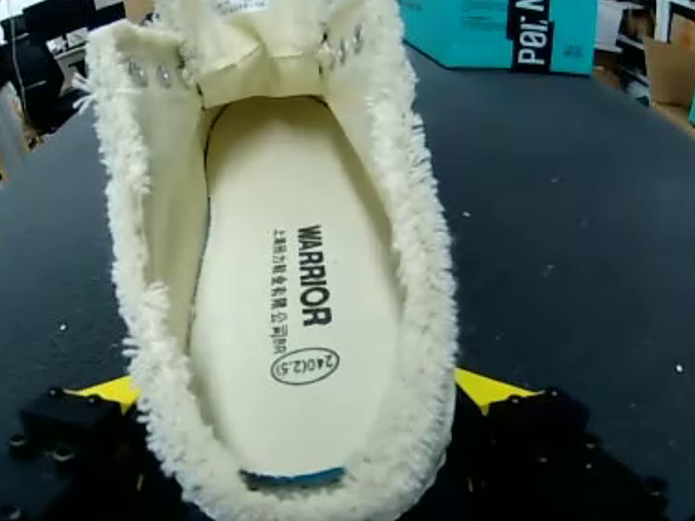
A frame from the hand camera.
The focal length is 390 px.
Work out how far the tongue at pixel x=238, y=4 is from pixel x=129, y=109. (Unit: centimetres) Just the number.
8.6
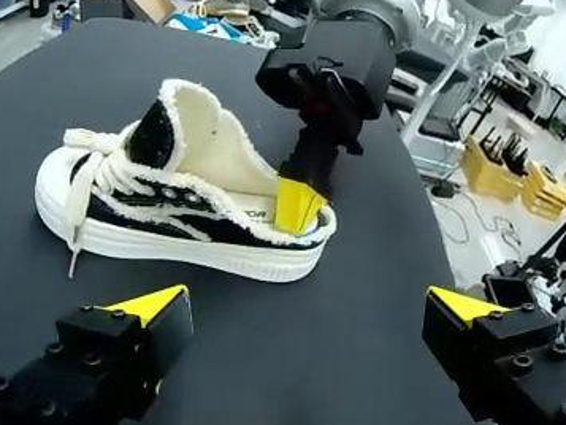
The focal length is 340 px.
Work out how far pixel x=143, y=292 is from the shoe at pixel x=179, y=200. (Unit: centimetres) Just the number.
8.7
